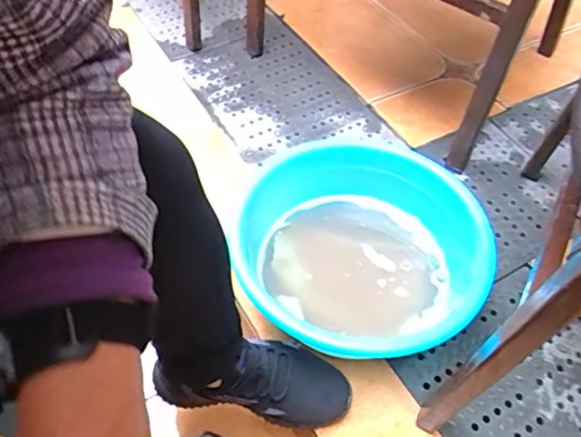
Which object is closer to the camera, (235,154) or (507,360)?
(507,360)

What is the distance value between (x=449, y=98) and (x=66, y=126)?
108.8cm

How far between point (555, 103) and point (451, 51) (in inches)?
10.60

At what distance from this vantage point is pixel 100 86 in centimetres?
26.2

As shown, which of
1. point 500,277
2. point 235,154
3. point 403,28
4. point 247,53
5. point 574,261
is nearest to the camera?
point 574,261

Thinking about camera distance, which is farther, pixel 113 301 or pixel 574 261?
pixel 574 261

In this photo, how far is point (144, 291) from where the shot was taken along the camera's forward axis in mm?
267

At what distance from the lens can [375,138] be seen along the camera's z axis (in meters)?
1.080

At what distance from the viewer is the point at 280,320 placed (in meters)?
0.639

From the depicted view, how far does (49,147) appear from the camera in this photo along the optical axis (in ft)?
0.819

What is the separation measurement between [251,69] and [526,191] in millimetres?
650

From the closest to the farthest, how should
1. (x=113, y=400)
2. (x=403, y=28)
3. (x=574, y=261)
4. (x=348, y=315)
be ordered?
(x=113, y=400) → (x=574, y=261) → (x=348, y=315) → (x=403, y=28)

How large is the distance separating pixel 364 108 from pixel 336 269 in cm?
48.8

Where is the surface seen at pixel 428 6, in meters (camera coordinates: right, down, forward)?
(0.343, -0.527, 1.319)

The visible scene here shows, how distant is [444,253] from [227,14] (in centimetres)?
88.8

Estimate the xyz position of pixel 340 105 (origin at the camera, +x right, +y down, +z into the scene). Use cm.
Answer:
(11.0, -24.6, 116.0)

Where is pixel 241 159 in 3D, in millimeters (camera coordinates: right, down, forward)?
(-94, -114, 1021)

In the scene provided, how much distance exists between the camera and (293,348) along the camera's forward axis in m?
0.706

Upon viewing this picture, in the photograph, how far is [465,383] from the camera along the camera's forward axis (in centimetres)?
56.4

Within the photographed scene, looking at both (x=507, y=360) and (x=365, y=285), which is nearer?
(x=507, y=360)

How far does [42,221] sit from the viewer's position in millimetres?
233

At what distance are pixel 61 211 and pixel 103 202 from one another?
20 mm

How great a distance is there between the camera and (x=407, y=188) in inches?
33.96
